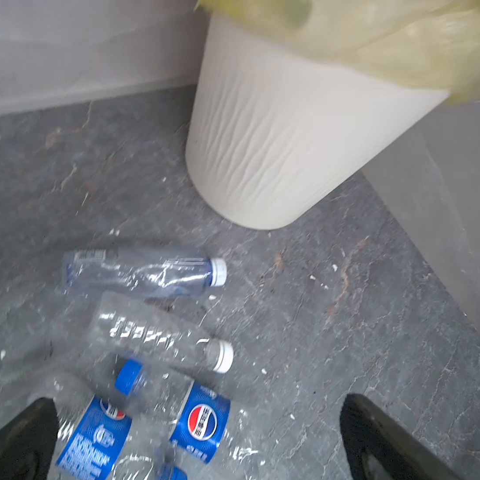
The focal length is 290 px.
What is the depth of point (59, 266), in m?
0.347
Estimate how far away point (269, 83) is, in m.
0.251
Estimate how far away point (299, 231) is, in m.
0.464
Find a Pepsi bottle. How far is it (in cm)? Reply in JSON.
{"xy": [208, 424], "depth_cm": 27.1}
